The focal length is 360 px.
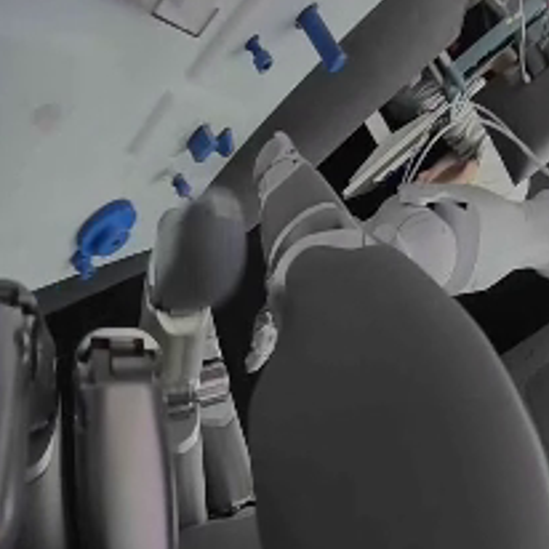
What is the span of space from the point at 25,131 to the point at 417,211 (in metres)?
0.363

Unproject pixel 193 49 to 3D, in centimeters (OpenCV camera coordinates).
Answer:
(-5.1, -11.6, 21.1)

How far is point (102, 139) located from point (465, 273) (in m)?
0.381

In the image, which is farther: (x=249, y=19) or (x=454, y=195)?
(x=454, y=195)

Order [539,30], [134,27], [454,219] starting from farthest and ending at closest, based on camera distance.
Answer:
[539,30] > [454,219] > [134,27]

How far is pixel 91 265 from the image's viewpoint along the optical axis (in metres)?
0.320

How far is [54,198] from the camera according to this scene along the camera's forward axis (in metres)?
0.227

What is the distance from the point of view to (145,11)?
0.162m

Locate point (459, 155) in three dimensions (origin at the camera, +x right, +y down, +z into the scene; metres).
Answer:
(0.991, -0.518, 1.758)

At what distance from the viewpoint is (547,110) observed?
3.659 ft

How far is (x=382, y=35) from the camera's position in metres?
0.398

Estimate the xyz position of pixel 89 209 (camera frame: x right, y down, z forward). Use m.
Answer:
(-0.154, -0.045, 0.274)

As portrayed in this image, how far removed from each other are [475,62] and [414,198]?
1.102 metres

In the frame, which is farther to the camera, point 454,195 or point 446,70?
point 446,70

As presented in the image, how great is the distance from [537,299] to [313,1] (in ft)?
10.424

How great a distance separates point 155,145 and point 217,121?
0.197ft

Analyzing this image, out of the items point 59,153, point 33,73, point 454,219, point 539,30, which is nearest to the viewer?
point 33,73

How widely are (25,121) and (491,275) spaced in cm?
47.7

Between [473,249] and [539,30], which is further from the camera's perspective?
[539,30]

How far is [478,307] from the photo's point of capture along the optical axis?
2768 millimetres

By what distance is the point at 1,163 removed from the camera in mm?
161

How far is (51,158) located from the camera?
194 millimetres

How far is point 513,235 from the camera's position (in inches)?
15.92
